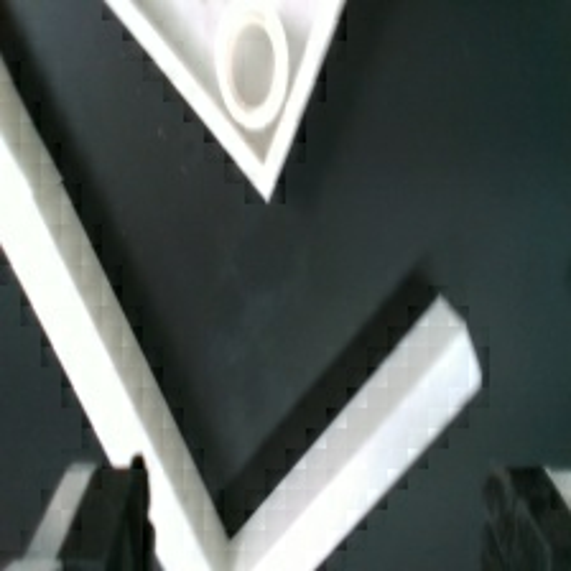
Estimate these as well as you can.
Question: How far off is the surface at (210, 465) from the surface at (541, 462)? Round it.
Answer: As the crow flies, the surface at (541, 462) to the surface at (210, 465) is 21 cm.

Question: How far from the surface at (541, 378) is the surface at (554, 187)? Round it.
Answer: The actual distance between the surface at (554, 187) and the surface at (541, 378) is close to 7 cm.

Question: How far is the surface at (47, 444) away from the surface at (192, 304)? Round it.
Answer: Measured in 3D, the distance from the surface at (47, 444) to the surface at (192, 304) is 10 cm.

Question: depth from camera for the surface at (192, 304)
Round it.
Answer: Along the camera's viewing axis, the surface at (192, 304) is 23 cm out.

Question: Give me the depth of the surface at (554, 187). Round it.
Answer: From the lens, the surface at (554, 187) is about 23 cm away.

